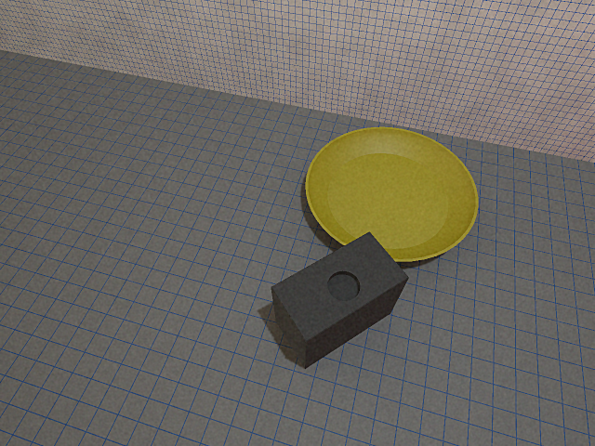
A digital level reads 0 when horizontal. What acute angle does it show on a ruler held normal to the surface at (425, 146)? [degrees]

47°

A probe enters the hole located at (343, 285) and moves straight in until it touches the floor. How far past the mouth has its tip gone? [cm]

0.5 cm

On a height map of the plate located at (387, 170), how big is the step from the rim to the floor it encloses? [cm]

1.5 cm

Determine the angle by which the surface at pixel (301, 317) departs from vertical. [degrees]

90°

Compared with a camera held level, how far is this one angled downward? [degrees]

56°

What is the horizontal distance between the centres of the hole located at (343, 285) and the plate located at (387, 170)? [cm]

12.4 cm

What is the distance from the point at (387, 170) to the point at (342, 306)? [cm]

17.7 cm

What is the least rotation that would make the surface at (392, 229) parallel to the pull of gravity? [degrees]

90°

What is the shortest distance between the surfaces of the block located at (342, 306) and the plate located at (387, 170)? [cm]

0.6 cm

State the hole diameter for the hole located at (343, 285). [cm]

2.0 cm

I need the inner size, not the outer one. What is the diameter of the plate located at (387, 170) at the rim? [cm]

14.3 cm

